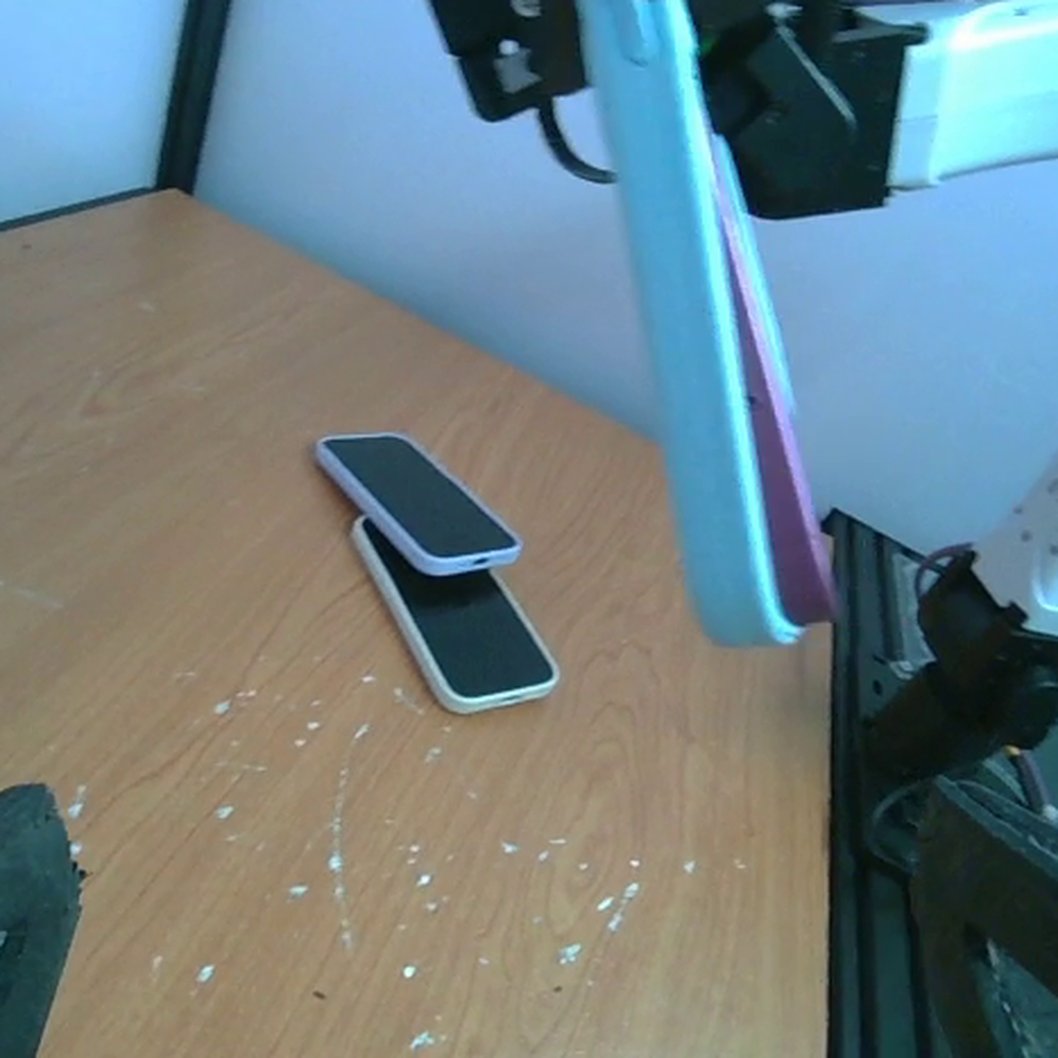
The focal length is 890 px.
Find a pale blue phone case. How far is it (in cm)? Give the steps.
Position in the image: (637, 39)
Endpoints: (641, 314), (730, 298)
Size in pixels = √((730 − 641)² + (314 − 298)²) = 90 px
Actual size ≈ 1.1 cm
Distance = focal length × actual size / size in pixels = 890 × 1.1 / 90 = 10.9 cm
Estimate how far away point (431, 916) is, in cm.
37.8
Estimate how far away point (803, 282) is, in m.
0.75
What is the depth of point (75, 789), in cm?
36.2
